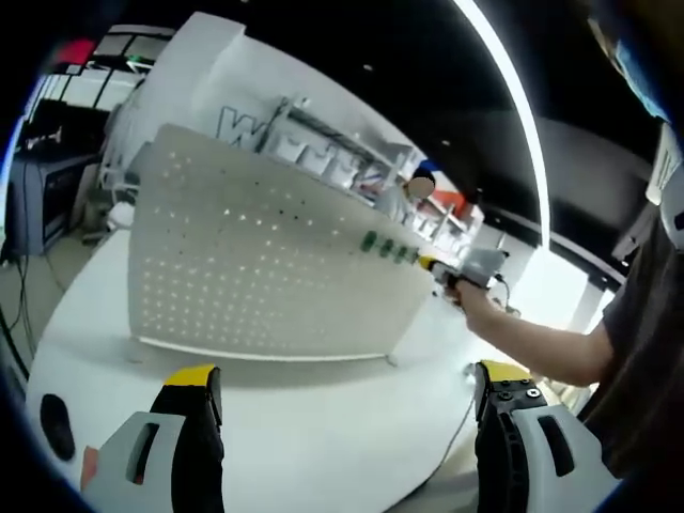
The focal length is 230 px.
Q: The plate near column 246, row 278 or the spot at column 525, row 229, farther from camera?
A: The spot at column 525, row 229.
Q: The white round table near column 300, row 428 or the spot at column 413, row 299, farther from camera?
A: The spot at column 413, row 299.
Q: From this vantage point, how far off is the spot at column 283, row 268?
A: Approximately 36.7 cm.
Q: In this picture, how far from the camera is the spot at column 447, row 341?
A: Approximately 103.4 cm.
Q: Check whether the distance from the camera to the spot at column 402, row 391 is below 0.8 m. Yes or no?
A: Yes.
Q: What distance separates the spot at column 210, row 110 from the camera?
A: Approximately 178.5 cm.
